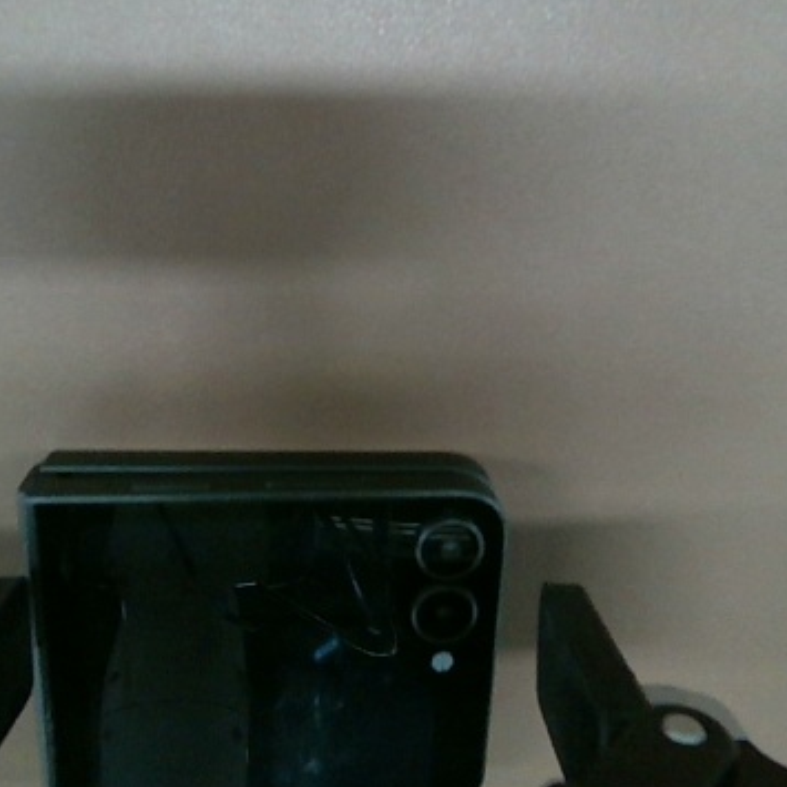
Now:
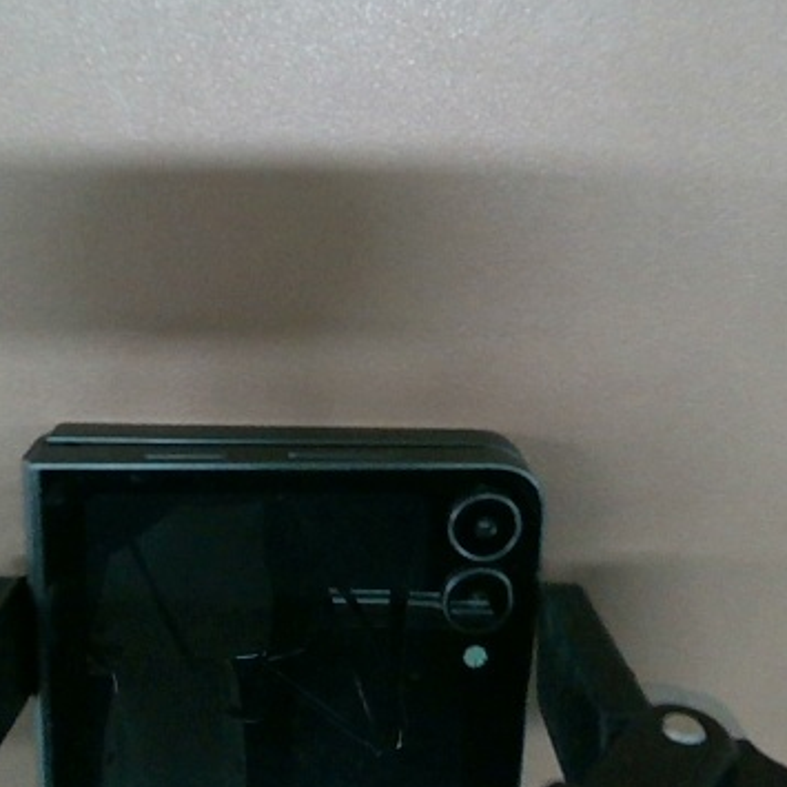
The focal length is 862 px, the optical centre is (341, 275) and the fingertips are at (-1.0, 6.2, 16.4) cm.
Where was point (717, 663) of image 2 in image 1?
[707, 628]
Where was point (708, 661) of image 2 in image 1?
[699, 626]
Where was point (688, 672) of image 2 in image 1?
[683, 633]
